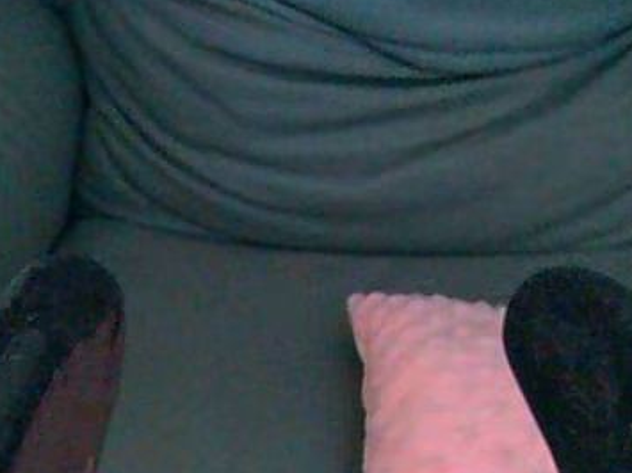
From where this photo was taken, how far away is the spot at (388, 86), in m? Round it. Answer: 0.53 metres.
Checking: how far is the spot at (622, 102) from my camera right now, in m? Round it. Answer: 0.59 metres.
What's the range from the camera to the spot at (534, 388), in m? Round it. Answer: 0.10 metres.
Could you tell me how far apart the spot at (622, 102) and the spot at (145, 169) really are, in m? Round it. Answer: 0.38 metres.
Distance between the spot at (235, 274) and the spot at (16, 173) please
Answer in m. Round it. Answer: 0.17 metres.
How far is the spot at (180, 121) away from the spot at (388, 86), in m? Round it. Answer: 0.15 metres.
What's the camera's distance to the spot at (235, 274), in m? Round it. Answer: 0.54 metres.
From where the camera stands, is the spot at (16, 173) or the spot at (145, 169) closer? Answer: The spot at (16, 173).
